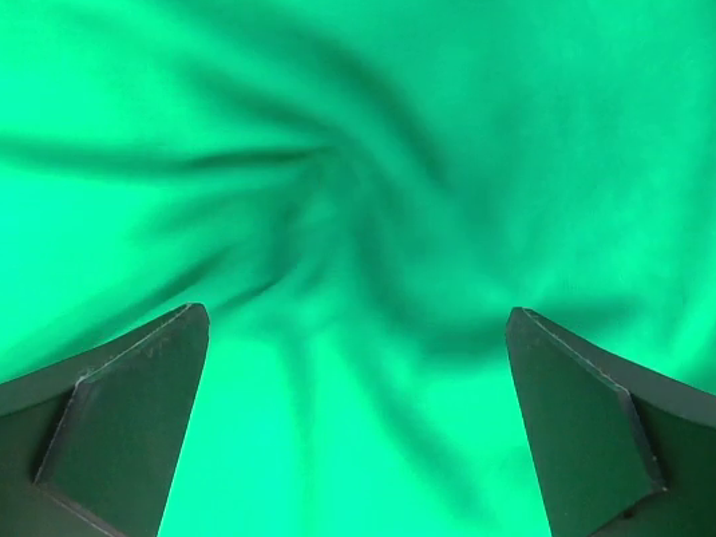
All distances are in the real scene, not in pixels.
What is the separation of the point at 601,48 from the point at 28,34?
0.18m

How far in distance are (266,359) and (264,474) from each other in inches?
2.37

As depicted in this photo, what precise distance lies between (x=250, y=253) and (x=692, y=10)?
0.548 feet

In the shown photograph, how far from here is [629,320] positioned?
0.21 m

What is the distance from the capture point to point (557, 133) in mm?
177

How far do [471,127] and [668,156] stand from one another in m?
0.07

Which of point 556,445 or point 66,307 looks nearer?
point 556,445

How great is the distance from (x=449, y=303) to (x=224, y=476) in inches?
4.98

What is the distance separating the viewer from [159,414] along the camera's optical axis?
11.7 centimetres

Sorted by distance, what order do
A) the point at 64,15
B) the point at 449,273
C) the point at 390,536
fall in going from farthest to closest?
the point at 390,536 → the point at 449,273 → the point at 64,15

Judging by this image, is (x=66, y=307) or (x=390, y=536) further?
(x=390, y=536)

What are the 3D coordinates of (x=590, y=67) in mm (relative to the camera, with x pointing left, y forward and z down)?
(-76, 168, -66)

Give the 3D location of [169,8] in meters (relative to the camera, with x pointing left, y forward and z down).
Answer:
(0.058, 0.158, -0.080)

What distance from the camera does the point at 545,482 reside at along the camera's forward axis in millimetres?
119

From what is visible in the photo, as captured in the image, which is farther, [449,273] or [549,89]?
[449,273]

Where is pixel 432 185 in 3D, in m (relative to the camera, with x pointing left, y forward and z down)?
(-0.026, 0.183, -0.029)

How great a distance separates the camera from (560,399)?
11.0cm

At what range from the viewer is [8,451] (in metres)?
0.07

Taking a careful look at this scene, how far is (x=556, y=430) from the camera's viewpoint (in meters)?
0.11

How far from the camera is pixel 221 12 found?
0.523ft

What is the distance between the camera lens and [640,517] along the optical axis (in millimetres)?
79

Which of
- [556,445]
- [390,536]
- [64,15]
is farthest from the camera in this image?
[390,536]

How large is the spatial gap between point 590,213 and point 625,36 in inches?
2.36
